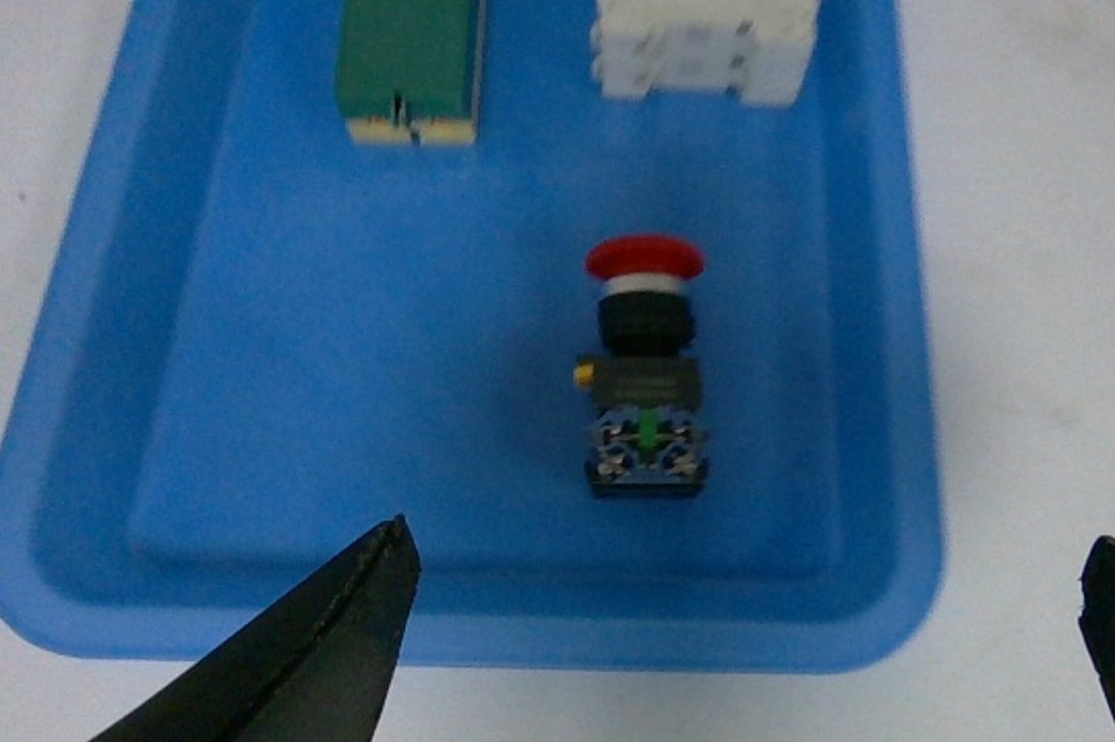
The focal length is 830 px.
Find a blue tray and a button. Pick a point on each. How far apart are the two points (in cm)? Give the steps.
Blue tray: at (251, 366), depth: about 26.7 cm
Button: at (646, 375), depth: about 23.8 cm
Offset in the image plane: about 12.9 cm
Depth offset = 26.7 - 23.8 = 2.9 cm
Total distance = sqrt(offset in the image plane^2 + depth offset^2) = sqrt(12.9^2 + 2.9^2) = 13.2 cm
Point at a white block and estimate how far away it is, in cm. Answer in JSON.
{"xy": [704, 21], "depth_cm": 27.9}
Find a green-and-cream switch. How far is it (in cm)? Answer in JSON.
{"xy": [416, 15], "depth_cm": 28.0}
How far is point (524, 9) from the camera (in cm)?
31.9
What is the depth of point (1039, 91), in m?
0.330
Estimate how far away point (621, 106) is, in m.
0.308
